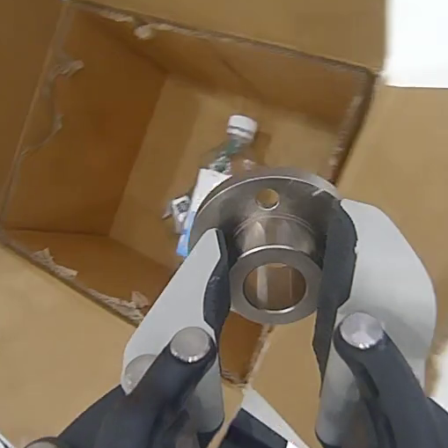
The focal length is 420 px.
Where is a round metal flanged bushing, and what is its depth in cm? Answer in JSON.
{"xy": [270, 216], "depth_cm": 13.2}
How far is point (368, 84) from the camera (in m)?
0.268
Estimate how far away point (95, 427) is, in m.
0.079
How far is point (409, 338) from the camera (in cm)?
8.7
